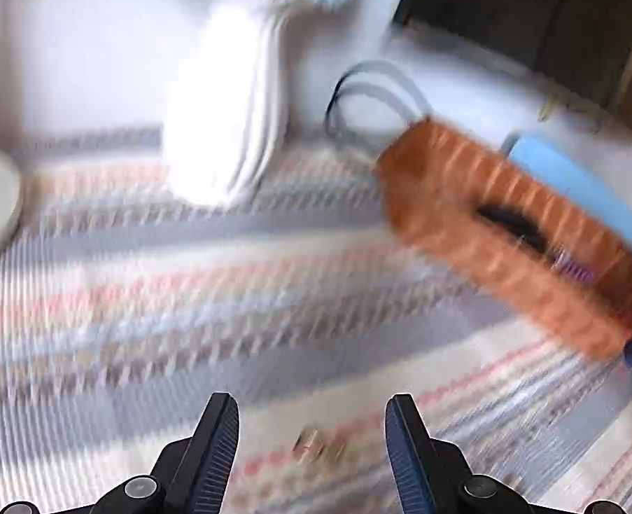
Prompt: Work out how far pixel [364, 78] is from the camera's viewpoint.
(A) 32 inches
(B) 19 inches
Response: B

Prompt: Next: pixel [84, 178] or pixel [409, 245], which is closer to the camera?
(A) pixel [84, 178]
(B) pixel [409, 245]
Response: A

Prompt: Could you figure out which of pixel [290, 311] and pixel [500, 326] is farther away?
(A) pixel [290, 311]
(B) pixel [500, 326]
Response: B

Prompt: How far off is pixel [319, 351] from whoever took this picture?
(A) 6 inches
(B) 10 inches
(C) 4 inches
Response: B

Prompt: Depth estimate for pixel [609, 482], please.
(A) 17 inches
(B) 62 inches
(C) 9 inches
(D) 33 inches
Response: C

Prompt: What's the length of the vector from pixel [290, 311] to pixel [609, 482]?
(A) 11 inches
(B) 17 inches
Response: A

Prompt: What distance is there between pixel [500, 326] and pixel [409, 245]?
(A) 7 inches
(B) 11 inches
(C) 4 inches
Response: C

